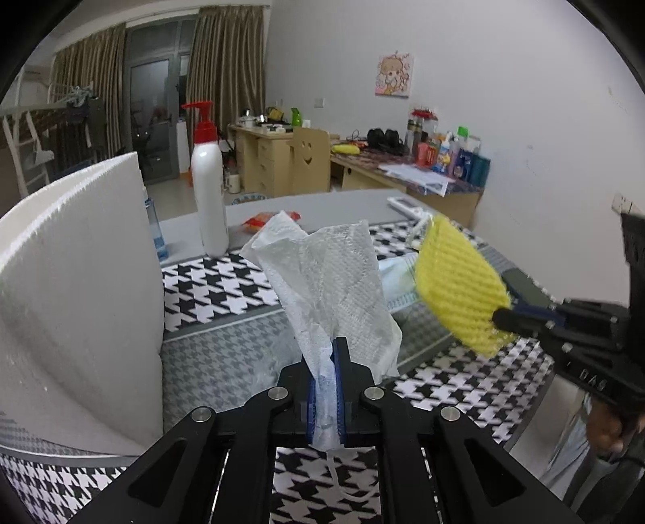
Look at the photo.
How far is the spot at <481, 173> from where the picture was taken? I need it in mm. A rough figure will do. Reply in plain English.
The spot at <481, 173> sits about 887 mm away.
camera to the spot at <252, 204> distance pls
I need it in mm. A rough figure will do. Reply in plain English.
The camera is 449 mm from the spot at <252, 204>.
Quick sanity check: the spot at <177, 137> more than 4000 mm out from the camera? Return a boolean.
False
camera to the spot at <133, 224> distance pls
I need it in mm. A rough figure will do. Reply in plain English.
144 mm from the camera.
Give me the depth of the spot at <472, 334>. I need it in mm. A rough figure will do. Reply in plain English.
That's 153 mm.
